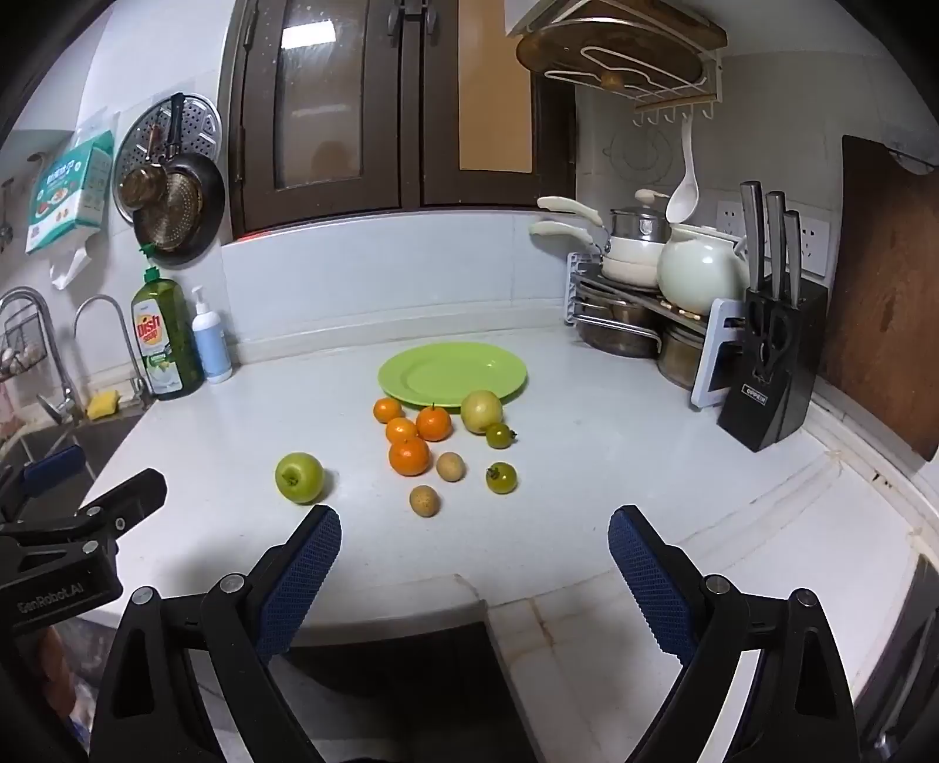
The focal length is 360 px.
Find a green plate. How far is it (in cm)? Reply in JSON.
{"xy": [432, 374], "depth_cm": 55.6}
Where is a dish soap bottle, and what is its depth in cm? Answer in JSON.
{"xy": [206, 324], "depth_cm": 50.3}
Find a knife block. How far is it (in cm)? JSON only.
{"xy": [764, 406], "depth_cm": 35.4}
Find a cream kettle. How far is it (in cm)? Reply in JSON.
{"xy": [702, 263], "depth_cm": 40.0}
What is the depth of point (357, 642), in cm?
22.2
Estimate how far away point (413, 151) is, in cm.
59.7
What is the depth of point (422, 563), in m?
0.268
